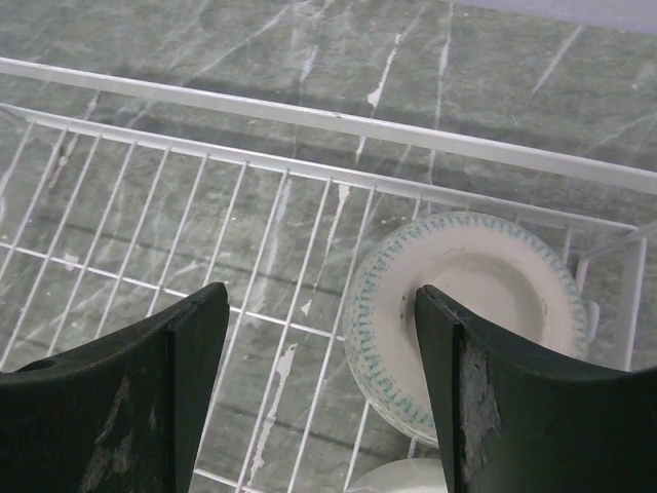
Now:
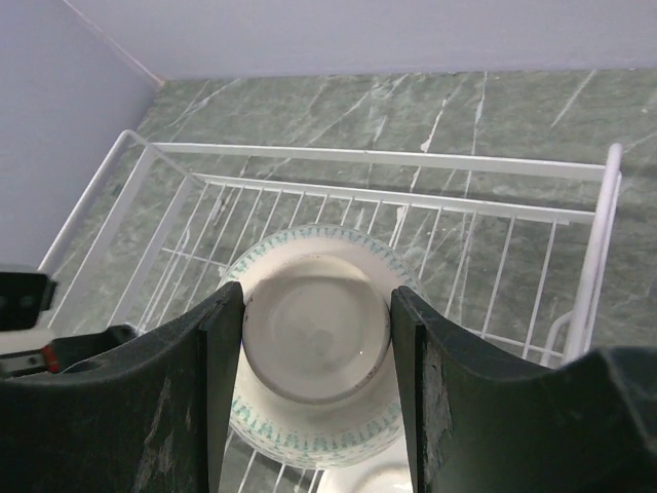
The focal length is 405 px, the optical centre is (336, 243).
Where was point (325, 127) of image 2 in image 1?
[226, 51]
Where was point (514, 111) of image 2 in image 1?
[488, 65]
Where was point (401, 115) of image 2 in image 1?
[339, 48]
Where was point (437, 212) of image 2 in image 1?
[394, 195]
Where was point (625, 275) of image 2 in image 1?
[614, 288]
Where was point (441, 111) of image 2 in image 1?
[394, 50]
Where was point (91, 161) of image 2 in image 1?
out of view
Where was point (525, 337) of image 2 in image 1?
hidden
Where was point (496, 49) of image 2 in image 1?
out of view
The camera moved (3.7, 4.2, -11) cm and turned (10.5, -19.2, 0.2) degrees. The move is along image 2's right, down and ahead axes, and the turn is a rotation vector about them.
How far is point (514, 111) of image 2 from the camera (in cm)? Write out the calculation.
In image 1: (488, 65)
Lens distortion: small
Corrected for the turn = (488, 65) rotated by (-10.5, 19.2, -0.2) degrees = (654, 121)
Parallax in x = 654 - 514 = 140 px
Pixels from centre = 654 - 336 = 318 px
Depth = (focal length * move right - pixels from centre * move ahead) / parallax = (405 * 3.7 - 318 * (-11)) / 140 = (1498.5 - (-3498)) / 140 = 4996.5 / 140 = 35.7 cm
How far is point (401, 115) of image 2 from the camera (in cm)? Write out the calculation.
In image 1: (339, 48)
Lens distortion: small
Corrected for the turn = (339, 48) rotated by (-10.5, 19.2, -0.2) degrees = (475, 125)
Parallax in x = 475 - 401 = 74 px
Pixels from centre = 475 - 336 = 139 px
Depth = (focal length * move right - pixels from centre * move ahead) / parallax = (405 * 3.7 - 139 * (-11)) / 74 = (1498.5 - (-1529)) / 74 = 3027.5 / 74 = 40.9 cm
